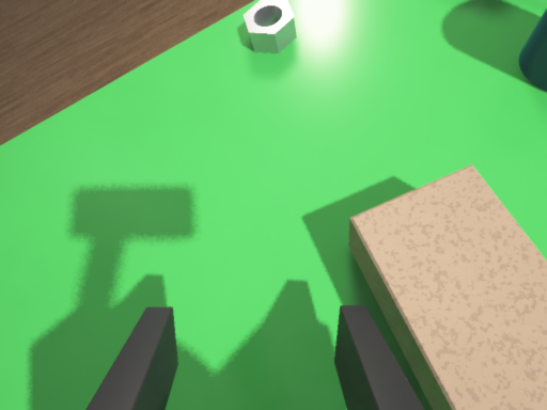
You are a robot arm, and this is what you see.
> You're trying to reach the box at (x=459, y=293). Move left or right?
right
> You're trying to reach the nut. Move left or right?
right
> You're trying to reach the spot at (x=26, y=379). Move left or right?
left
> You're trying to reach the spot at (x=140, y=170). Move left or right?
left
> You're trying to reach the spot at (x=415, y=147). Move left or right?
right
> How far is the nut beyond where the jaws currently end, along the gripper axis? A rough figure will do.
approx. 0.12 m
